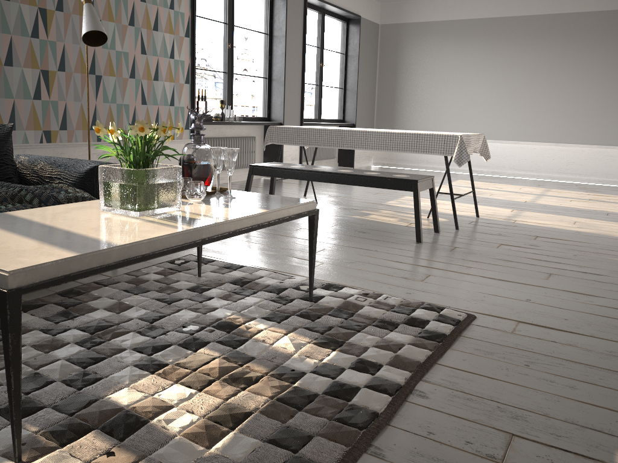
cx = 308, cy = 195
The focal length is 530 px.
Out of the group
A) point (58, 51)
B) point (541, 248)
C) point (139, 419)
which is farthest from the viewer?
point (58, 51)

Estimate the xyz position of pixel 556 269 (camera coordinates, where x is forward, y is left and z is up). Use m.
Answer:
(3.32, -1.54, -0.46)

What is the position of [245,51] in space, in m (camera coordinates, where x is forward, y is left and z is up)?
(55.71, 6.58, 14.99)

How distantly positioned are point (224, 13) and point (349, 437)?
5968 mm

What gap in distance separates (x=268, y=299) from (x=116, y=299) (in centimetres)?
70

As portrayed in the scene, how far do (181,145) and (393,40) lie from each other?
5.46 meters

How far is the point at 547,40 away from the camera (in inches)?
334

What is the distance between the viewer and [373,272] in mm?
3121

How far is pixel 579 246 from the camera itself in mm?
3972

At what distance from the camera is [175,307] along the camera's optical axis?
2.41m

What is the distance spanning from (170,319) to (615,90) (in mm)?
8120

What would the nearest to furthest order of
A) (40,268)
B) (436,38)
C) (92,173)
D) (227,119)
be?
(40,268)
(92,173)
(227,119)
(436,38)

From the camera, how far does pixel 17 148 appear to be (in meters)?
4.22

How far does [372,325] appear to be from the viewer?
2.25m

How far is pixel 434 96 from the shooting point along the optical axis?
952cm

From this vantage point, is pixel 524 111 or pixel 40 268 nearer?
pixel 40 268

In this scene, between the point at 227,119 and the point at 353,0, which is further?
the point at 353,0

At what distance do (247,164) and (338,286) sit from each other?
15.1 feet

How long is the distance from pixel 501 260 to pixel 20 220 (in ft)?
9.26

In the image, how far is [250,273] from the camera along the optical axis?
117 inches

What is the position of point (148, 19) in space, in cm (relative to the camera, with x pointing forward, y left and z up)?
(523, 157, 172)

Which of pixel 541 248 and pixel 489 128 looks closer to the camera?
pixel 541 248

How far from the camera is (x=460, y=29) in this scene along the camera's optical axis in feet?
30.0
